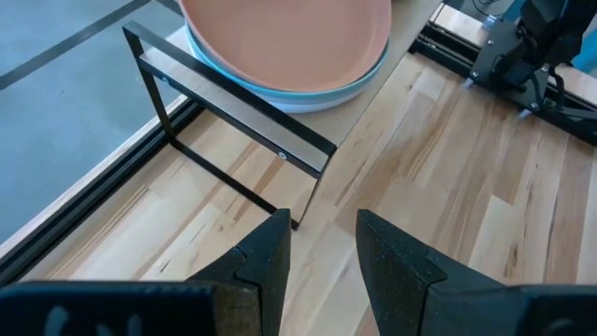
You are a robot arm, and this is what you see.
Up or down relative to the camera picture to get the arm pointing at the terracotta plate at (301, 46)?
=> Up.
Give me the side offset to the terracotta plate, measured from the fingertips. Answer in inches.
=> 0.4 inches to the left.
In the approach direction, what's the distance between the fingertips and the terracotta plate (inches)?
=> About 7.3 inches.
